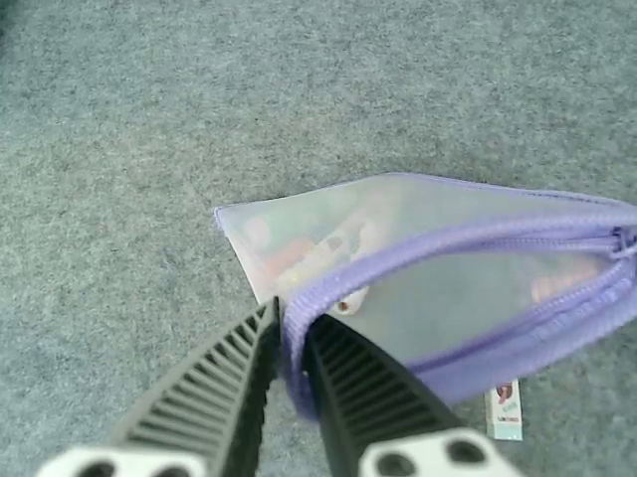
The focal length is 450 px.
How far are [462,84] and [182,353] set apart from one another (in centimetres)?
28.1

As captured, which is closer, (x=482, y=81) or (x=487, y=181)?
(x=487, y=181)

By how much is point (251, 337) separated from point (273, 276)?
17.1 centimetres

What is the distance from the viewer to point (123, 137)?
0.337 meters

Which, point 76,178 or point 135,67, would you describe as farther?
point 135,67

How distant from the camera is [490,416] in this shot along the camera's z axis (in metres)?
0.271

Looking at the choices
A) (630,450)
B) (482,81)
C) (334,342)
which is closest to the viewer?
(334,342)

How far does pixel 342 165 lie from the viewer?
12.86 inches

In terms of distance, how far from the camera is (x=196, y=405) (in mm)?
88

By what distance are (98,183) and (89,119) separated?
5.5cm

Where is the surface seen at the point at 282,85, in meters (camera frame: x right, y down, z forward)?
(-0.027, -0.120, 0.349)

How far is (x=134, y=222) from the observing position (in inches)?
12.42

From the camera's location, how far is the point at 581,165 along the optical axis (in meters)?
0.322

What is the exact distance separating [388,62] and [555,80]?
0.419 ft

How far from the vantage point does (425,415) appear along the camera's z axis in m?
0.084

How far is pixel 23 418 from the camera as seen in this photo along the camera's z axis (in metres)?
0.277

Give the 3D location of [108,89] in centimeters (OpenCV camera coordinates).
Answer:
(-16.1, -11.7, 35.0)

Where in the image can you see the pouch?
(447, 287)
